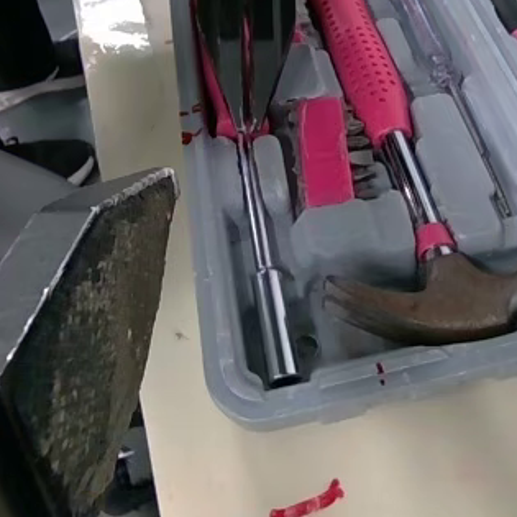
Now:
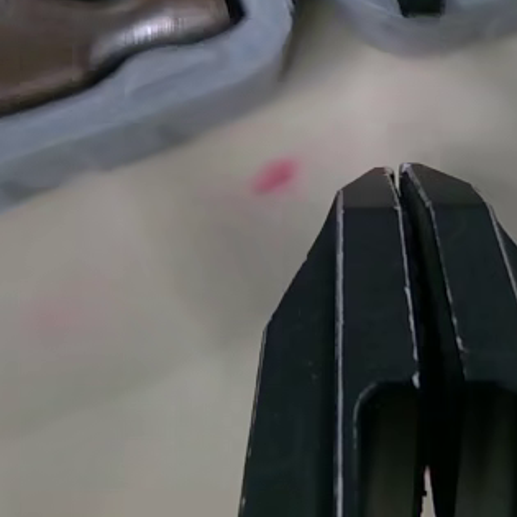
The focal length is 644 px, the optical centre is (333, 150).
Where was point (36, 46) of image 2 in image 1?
[481, 301]
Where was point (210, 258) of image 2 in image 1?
out of view
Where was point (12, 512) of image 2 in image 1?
out of view
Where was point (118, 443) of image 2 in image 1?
out of view
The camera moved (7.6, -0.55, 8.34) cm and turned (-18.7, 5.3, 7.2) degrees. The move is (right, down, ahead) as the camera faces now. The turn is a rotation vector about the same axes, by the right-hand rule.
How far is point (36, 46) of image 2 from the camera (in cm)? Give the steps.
Same point in image 1: (481, 301)
Lens distortion: small
Without the rotation = (481, 301) rotated by (18.7, -5.3, -7.2) degrees = (421, 72)
Shift in x = 421 - 36 = 385 px
Pixels from centre = 421 - 333 = 88 px
Depth = (focal length * move right - pixels from centre * move ahead) / shift = (644 * 7.6 - 88 * 8.34) / 385 = (4894.4 - 733.92) / 385 = 4160.48 / 385 = 10.8 cm
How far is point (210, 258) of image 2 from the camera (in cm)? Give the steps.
Same point in image 1: out of view, so can't triangulate
Depth by eye: about 11.0 cm
